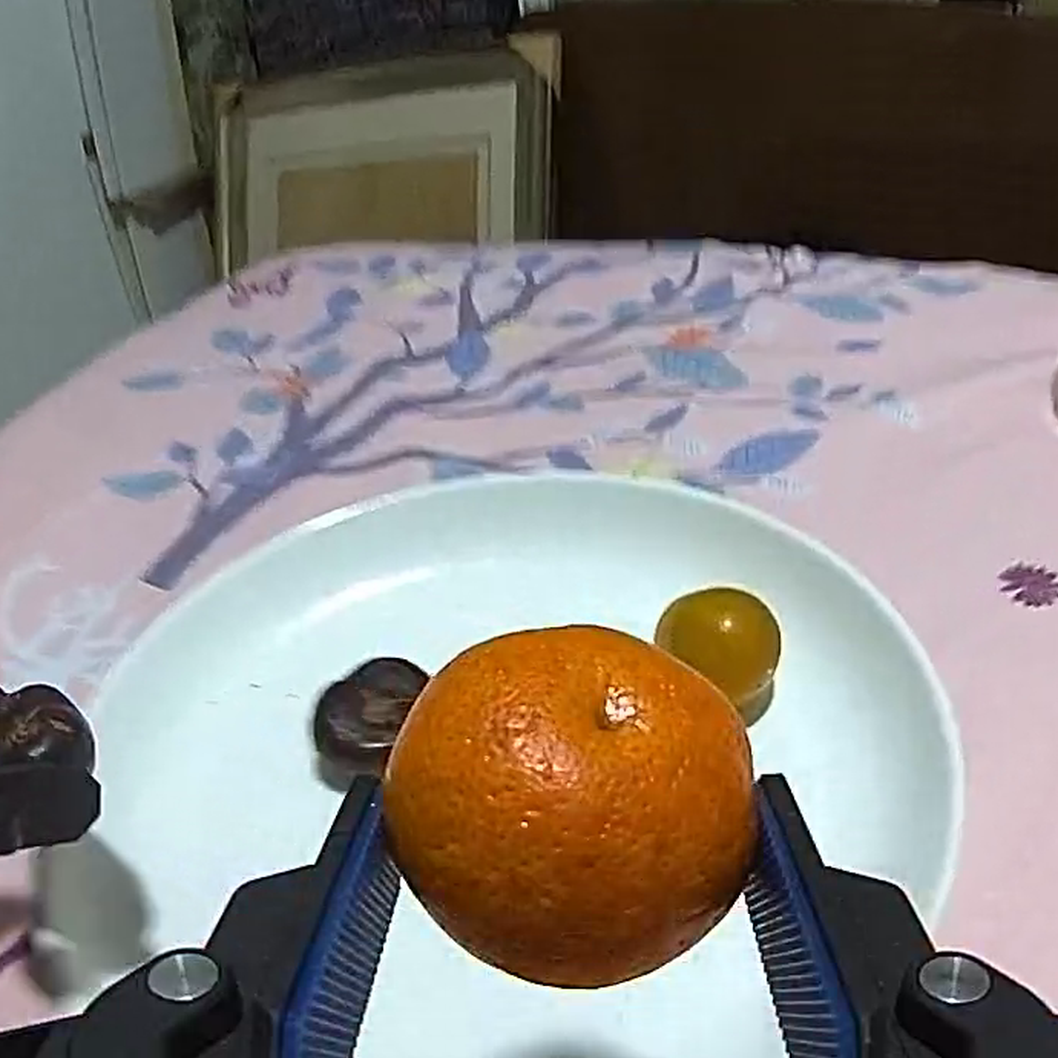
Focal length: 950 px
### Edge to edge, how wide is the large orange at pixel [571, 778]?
4.3 centimeters.

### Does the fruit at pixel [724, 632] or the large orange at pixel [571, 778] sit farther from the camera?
The fruit.

